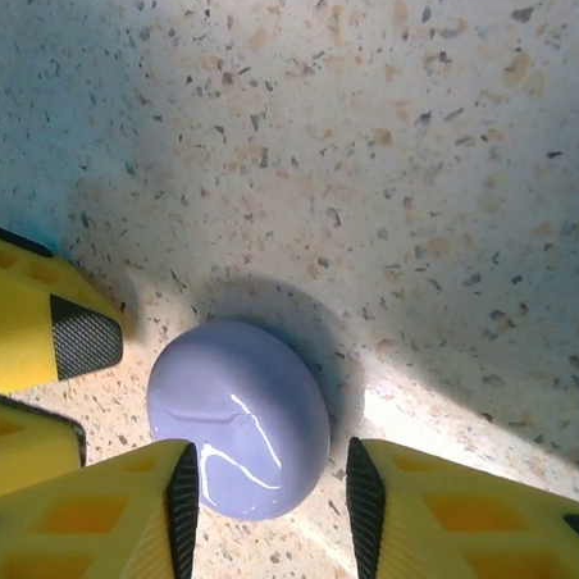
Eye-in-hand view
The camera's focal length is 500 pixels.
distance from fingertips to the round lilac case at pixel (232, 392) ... 2.1 cm
